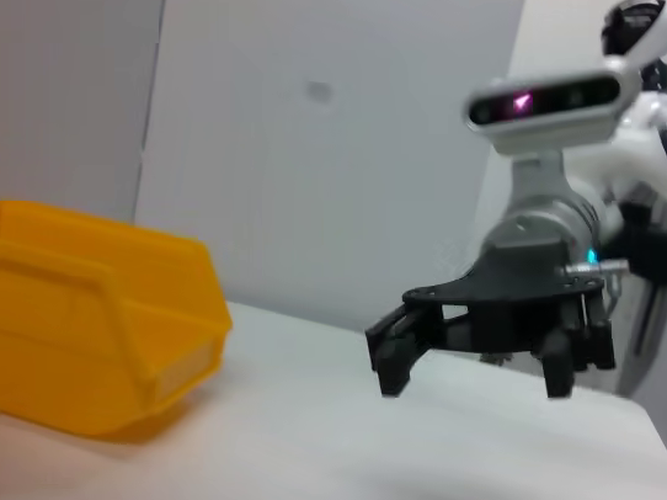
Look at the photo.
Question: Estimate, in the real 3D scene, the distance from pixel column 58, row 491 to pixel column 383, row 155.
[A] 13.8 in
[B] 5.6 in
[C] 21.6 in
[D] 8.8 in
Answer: C

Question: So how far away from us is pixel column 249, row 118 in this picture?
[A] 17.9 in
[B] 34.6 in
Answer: B

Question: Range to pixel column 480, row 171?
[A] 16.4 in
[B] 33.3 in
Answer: B

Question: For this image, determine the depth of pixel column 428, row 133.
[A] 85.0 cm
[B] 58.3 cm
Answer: A

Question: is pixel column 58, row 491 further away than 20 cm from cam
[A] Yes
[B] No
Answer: A

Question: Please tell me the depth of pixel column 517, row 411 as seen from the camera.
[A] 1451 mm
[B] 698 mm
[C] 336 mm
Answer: B

